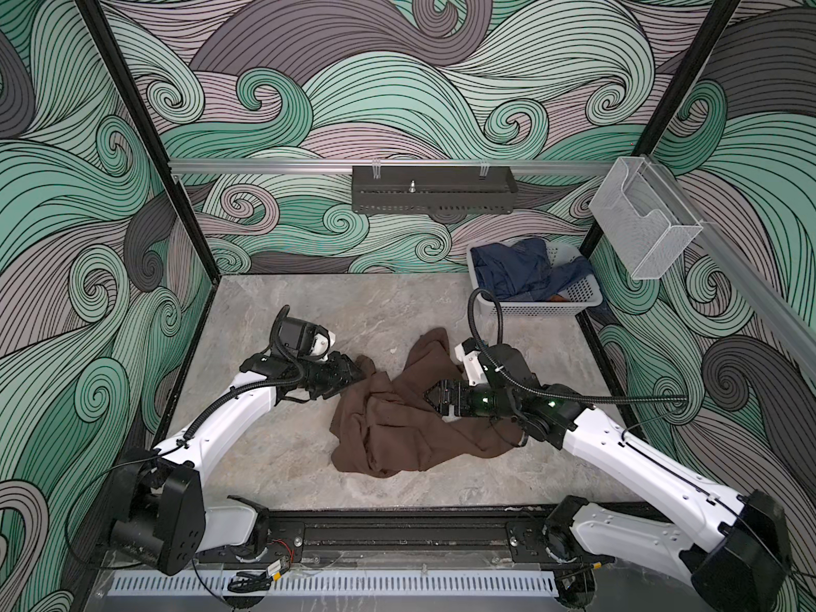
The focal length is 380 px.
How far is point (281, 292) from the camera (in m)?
1.207
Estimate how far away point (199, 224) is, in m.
1.139
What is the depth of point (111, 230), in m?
0.804
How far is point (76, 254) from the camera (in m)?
0.708
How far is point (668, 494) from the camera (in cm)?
43.5
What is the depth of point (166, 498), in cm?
40.6
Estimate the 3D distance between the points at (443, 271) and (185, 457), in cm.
99.8
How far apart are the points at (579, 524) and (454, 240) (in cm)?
82.0
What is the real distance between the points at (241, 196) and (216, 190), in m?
0.066
